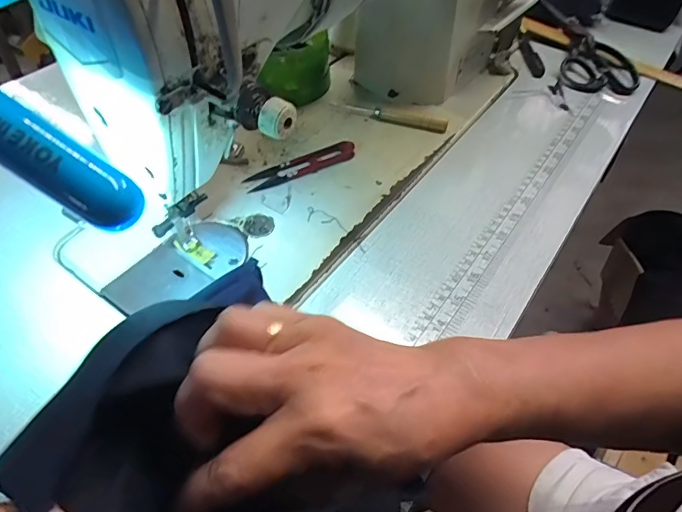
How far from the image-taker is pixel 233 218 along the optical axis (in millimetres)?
369

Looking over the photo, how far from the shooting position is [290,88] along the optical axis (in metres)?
0.46

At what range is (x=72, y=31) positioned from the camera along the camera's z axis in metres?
0.20

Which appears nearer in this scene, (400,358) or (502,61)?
(400,358)

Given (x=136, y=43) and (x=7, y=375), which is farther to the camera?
(x=7, y=375)

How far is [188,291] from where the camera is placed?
32.6 cm

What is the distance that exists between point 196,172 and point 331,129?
198mm

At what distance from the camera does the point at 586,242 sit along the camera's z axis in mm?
1351

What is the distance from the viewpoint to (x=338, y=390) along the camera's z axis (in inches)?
7.13

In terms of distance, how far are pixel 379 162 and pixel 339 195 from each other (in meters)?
0.06

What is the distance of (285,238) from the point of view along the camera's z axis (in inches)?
14.17

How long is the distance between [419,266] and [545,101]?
0.27m

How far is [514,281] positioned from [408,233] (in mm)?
86

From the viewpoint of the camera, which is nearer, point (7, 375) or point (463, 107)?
point (7, 375)

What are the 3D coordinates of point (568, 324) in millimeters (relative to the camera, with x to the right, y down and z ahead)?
(597, 180, 1230)

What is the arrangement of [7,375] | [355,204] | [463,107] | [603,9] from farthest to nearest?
[603,9]
[463,107]
[355,204]
[7,375]

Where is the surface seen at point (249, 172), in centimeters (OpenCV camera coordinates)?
(-7.9, -7.3, 40.7)

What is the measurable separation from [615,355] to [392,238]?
16.7 cm

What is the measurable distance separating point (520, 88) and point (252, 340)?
44.0 centimetres

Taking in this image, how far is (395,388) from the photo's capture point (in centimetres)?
19.9

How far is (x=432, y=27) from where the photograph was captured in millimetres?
423

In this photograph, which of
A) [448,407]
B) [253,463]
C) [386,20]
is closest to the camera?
[253,463]

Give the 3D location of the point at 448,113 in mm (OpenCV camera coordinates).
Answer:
(108, -142, 468)
